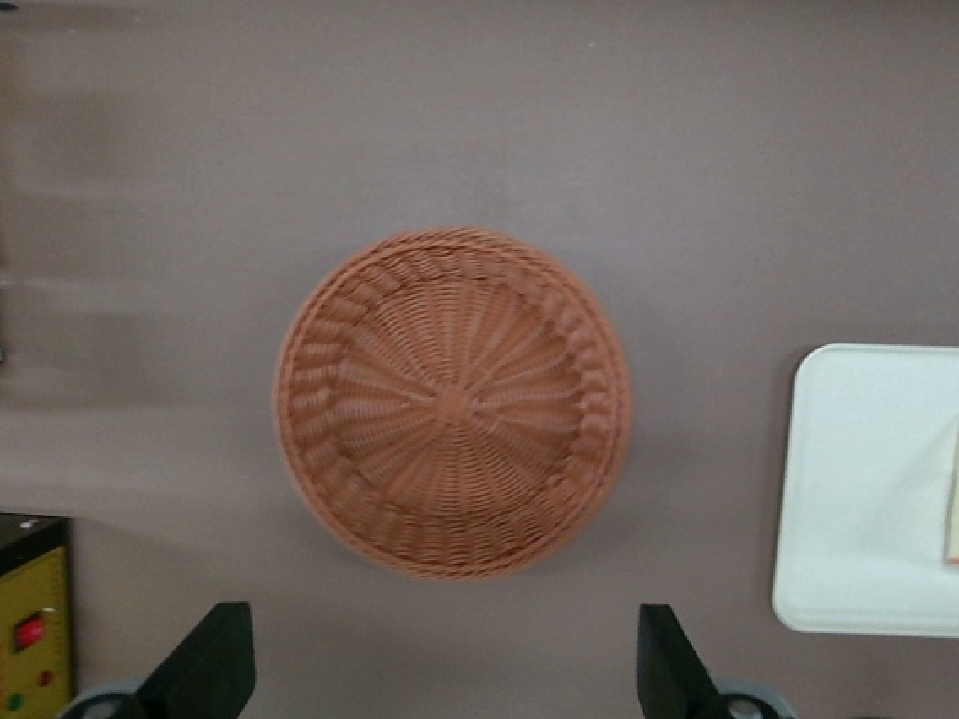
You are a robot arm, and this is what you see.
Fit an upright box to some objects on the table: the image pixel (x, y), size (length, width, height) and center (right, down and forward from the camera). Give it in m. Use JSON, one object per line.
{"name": "brown wicker basket", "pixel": [455, 402], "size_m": [0.282, 0.281, 0.059], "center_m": [-0.021, 0.040, 0.560]}

